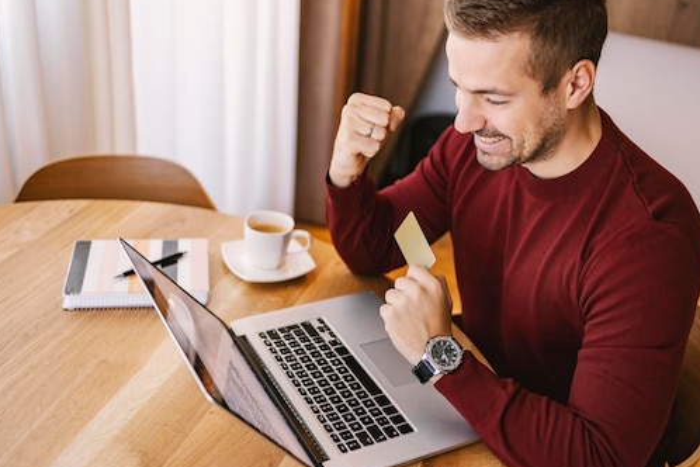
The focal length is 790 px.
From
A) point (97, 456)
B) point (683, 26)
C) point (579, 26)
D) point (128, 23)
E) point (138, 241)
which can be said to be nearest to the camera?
point (97, 456)

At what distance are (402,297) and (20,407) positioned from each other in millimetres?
505

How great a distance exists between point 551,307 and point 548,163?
0.22 metres

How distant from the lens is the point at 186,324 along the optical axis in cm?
101

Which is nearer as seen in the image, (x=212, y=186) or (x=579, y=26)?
(x=579, y=26)

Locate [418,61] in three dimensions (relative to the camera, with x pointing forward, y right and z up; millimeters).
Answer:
(2906, 251, 634)

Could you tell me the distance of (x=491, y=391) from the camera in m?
1.01

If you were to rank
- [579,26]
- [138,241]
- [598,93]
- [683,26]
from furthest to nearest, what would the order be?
1. [598,93]
2. [683,26]
3. [138,241]
4. [579,26]

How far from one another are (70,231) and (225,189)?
1.37m

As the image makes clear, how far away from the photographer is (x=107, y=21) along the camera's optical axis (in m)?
2.08

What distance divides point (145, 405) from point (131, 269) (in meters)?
0.29

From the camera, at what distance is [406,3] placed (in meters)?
2.85

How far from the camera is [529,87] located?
3.73 ft

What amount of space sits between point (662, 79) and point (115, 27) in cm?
196

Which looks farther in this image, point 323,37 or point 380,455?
point 323,37

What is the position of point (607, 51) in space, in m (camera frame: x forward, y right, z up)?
(2.94, 0.97, 0.68)

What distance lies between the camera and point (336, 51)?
8.89 ft

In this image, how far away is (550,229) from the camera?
122 centimetres

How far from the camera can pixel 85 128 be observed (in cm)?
209

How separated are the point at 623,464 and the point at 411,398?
28 centimetres

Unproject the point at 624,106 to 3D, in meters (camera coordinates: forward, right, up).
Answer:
(3.00, 1.05, 0.49)

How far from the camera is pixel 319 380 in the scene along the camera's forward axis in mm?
1091

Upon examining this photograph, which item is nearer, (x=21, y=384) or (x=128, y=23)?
(x=21, y=384)
